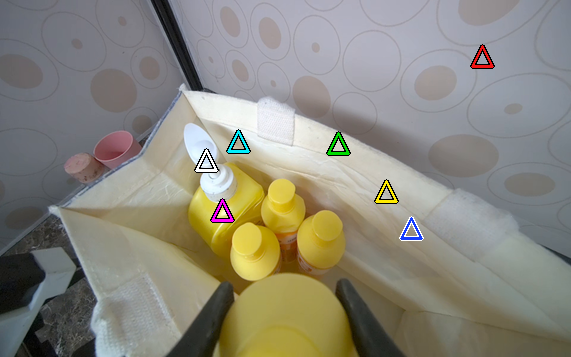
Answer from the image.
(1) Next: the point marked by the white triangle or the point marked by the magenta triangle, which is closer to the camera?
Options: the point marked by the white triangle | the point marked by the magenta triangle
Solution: the point marked by the white triangle
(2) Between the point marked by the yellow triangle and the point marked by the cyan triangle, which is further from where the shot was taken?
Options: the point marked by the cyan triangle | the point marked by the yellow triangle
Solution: the point marked by the cyan triangle
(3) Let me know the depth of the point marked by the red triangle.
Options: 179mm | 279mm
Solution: 279mm
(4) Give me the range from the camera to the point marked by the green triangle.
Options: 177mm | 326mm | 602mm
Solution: 177mm
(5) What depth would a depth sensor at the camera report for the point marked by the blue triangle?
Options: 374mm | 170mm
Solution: 170mm
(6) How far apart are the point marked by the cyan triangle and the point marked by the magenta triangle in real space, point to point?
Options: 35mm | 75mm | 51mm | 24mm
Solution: 75mm
